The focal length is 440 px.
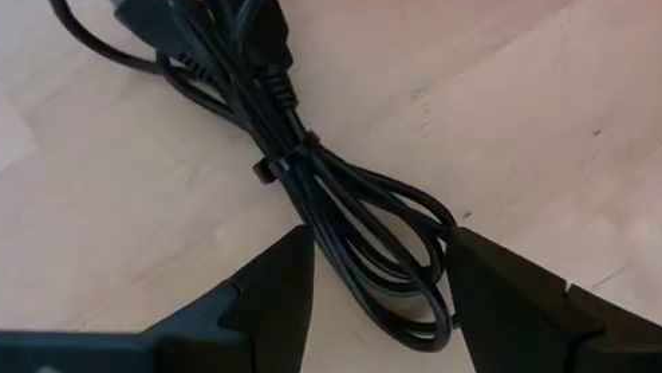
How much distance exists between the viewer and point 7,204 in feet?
0.413

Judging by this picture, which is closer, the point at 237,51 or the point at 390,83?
the point at 237,51

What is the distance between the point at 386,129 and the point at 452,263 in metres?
0.050

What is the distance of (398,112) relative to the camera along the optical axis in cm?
13.6

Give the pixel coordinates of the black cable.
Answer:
(296,153)

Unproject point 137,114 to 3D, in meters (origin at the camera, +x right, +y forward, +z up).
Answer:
(-0.059, 0.130, 0.022)

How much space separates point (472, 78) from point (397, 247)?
62mm

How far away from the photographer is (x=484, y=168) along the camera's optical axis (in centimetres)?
13.6

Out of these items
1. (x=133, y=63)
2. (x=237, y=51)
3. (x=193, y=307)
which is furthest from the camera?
(x=133, y=63)

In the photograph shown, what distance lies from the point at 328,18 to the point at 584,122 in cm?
8.9

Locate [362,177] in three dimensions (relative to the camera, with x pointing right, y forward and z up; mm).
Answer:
(8, 112, 2)

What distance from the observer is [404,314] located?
0.129m

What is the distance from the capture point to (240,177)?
0.131m

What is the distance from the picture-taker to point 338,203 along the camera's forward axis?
11.5cm

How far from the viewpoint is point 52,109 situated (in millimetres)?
128

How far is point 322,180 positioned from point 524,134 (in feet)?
0.233

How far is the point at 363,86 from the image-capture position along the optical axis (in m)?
0.135
